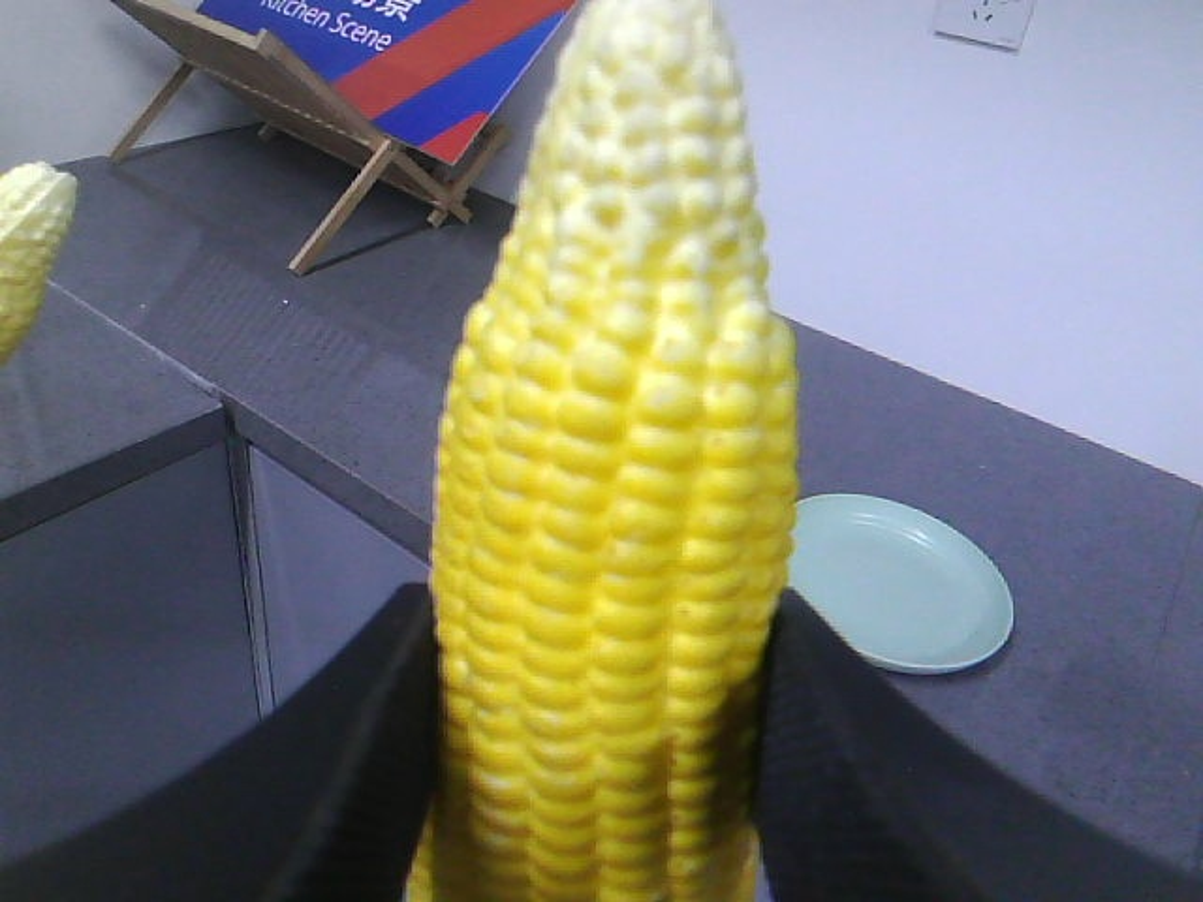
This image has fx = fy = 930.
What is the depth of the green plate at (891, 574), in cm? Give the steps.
Physical size ≈ 19.6 cm
Edge pixels: (810, 499), (982, 659)
Apparent size = sqrt((982 - 810)^2 + (659 - 499)^2) = 235 px
Distance from the camera = focal length * physical size / apparent size = 930 * 19.6 / 235 = 77.6 cm
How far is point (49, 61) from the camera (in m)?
1.24
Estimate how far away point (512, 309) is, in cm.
9.3
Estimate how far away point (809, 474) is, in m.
0.92
